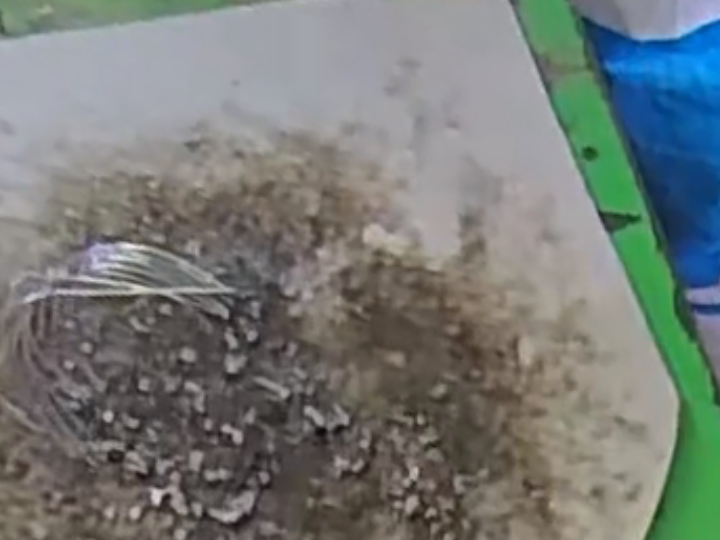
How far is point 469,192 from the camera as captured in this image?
385mm

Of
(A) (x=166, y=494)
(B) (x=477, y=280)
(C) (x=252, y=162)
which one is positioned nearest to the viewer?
(A) (x=166, y=494)

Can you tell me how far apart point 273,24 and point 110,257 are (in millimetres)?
109

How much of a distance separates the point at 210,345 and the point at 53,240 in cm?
6.2

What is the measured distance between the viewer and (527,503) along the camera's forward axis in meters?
0.31

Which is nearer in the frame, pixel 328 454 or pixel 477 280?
pixel 328 454

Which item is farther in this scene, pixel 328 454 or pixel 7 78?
pixel 7 78

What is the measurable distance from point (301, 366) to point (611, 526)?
8.7 cm

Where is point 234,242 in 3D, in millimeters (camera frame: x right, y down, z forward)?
(-34, -8, 378)

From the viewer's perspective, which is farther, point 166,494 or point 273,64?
point 273,64

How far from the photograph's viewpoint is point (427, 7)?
1.453 feet

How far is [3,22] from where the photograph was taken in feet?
1.57

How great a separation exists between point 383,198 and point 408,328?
0.05 m

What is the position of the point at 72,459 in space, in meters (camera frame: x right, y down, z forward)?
(-0.067, 0.044, 0.333)

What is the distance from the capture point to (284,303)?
0.36 m

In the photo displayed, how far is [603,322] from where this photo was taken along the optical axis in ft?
1.15

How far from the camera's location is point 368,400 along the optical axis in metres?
0.34

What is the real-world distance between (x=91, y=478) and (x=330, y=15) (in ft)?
0.60

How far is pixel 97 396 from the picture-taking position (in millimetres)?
346

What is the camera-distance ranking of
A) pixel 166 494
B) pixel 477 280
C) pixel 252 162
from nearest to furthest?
1. pixel 166 494
2. pixel 477 280
3. pixel 252 162

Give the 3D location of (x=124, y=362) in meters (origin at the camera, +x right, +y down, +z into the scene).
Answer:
(-0.059, 0.023, 0.352)

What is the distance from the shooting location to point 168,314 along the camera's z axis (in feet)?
1.18

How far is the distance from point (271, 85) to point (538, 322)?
124mm
